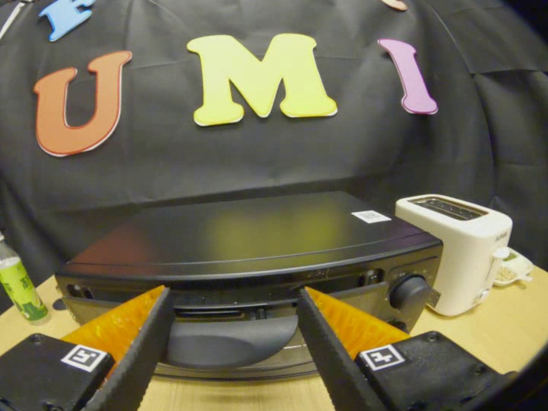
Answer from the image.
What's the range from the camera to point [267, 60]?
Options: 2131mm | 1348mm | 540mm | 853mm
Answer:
540mm
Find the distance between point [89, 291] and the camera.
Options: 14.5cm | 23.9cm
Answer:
14.5cm
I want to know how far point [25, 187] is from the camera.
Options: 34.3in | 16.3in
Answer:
16.3in
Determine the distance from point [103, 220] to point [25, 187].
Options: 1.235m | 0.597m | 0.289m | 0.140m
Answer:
0.289m
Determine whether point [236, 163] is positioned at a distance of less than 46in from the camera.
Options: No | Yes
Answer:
Yes
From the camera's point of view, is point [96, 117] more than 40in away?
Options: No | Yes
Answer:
No
